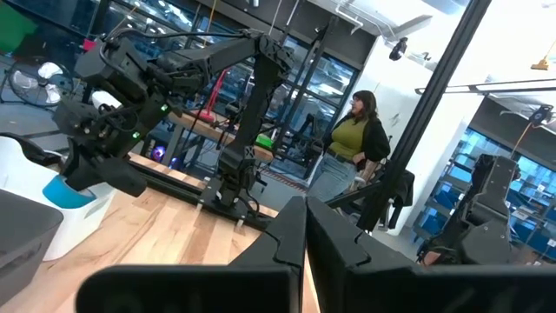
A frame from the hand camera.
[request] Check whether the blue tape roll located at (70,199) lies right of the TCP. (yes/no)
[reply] no
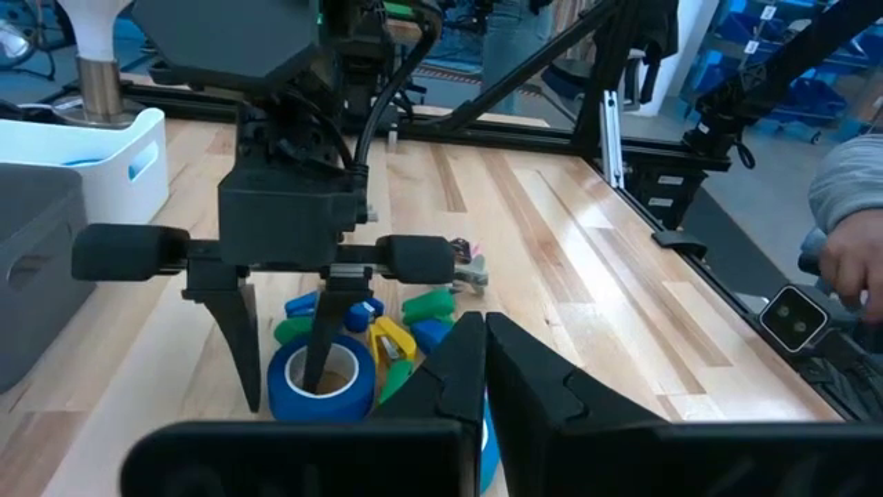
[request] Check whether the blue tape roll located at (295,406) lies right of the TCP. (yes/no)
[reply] no
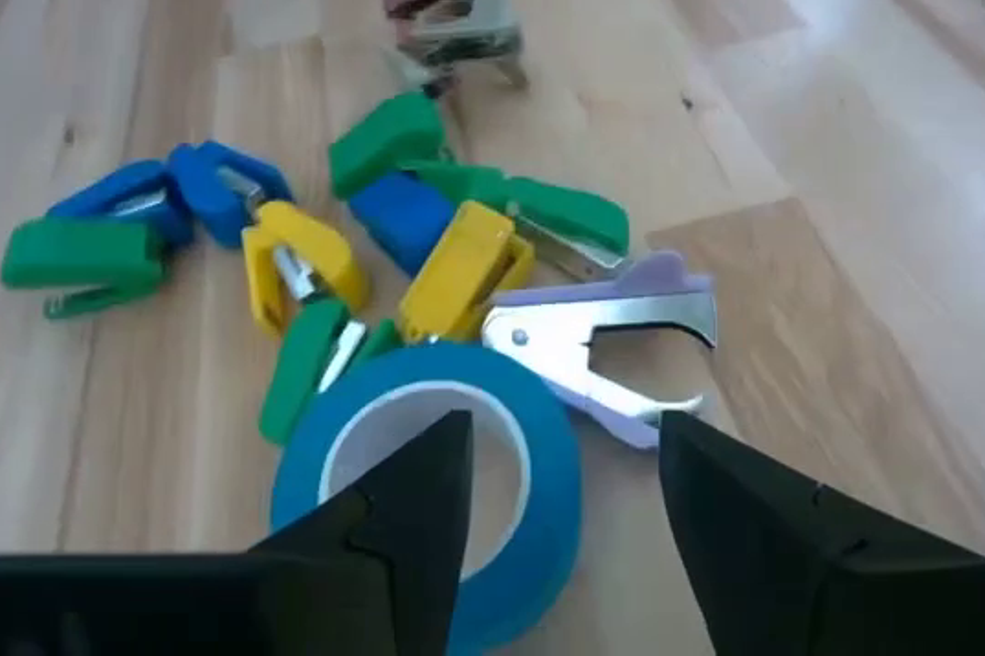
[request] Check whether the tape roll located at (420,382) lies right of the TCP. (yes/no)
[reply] no
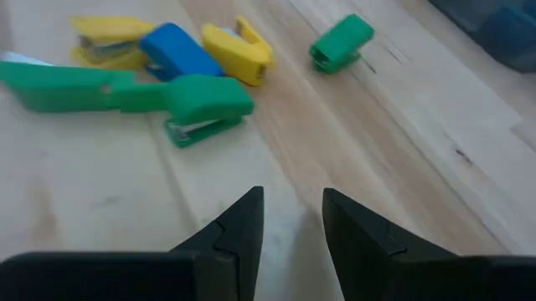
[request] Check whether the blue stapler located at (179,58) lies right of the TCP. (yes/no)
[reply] no
